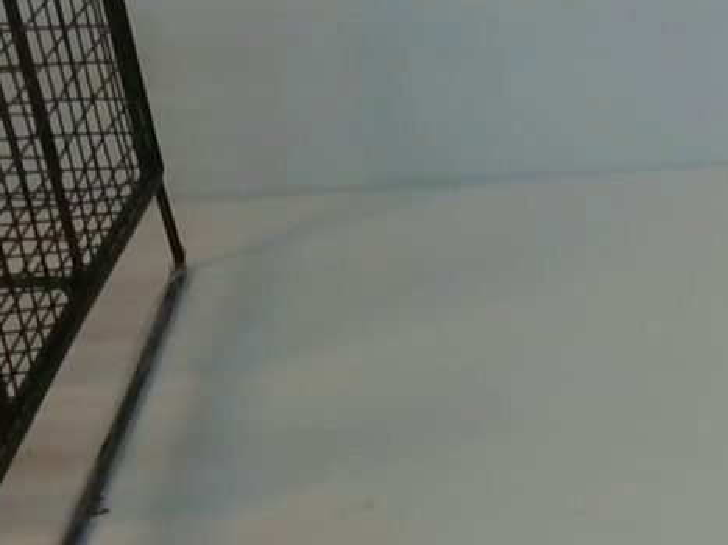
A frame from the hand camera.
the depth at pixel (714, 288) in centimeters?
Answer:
49.7 cm.
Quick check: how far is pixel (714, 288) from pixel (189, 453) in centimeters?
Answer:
19.1 cm.
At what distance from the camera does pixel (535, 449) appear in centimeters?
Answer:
43.3 cm.
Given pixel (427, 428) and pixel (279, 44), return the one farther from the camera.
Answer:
Pixel (279, 44).
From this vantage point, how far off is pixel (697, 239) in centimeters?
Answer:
53.2 cm.
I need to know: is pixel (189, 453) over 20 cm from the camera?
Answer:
Yes.
